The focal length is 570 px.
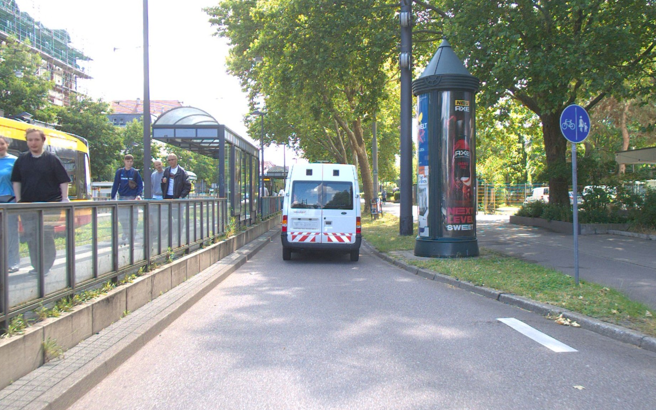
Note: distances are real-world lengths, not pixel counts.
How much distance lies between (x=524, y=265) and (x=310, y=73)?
48.5 feet

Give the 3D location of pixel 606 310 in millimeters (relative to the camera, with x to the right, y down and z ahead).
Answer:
(3651, 1312, 7497)

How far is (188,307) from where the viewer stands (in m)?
7.65

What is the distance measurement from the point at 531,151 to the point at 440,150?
179ft

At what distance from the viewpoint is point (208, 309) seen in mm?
7936

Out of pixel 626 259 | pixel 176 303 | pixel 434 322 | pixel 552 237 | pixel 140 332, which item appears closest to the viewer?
pixel 140 332

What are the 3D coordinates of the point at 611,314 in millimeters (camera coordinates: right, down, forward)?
(3527, 1303, 7138)

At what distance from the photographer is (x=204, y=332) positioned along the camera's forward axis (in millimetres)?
6578

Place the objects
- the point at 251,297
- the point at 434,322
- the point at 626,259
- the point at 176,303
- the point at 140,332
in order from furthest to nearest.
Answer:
the point at 626,259
the point at 251,297
the point at 176,303
the point at 434,322
the point at 140,332

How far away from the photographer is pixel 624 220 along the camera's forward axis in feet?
63.1

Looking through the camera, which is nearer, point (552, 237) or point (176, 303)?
point (176, 303)

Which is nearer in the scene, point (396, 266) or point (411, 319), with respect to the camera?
point (411, 319)

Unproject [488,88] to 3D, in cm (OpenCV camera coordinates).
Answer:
(505, -351, 1799)

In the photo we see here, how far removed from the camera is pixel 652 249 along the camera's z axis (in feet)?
46.2

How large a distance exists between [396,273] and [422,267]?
0.56m

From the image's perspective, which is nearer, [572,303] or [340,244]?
[572,303]

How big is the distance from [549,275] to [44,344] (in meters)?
8.37

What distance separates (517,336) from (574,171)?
15.1 meters

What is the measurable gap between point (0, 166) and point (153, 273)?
92.8 inches

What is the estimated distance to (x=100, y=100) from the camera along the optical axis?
5733 cm

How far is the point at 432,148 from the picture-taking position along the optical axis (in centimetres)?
1423

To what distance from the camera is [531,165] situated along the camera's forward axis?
195ft

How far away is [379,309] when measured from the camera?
789 centimetres
